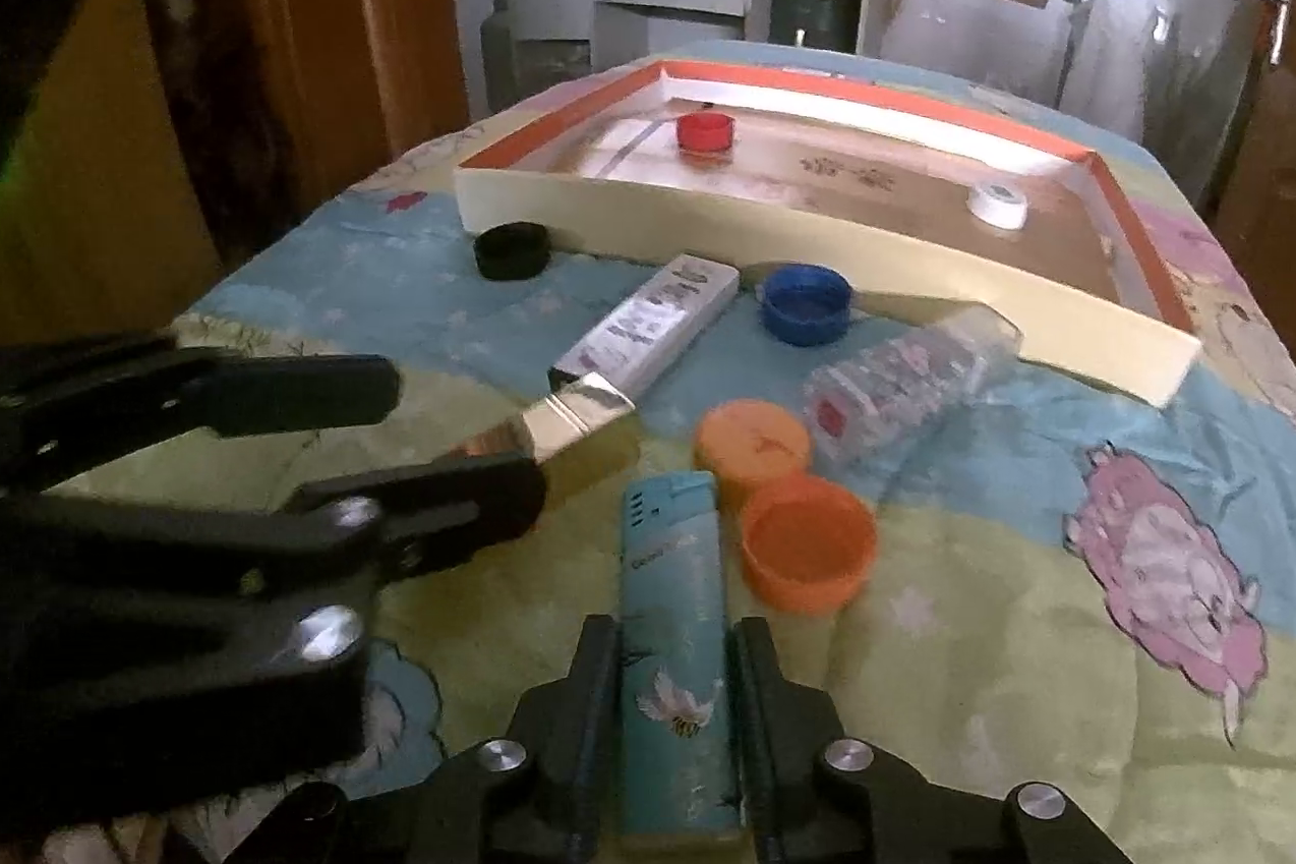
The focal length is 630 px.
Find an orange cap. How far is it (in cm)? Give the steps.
Position in the image: (806, 539)
Edges: (736, 518), (870, 574)
Size in pixels = √((870 - 736)² + (574 - 518)²) = 145 px
Real size ≈ 3.2 cm
Depth = focal length × real size / size in pixels = 630 × 3.2 / 145 = 13.9 cm
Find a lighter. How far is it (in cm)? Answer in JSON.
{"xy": [672, 663], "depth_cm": 11.4}
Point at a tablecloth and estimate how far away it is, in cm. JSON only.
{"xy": [997, 692], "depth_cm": 11.9}
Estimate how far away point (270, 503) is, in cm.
15.5
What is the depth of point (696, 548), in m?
0.131
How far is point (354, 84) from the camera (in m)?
0.283
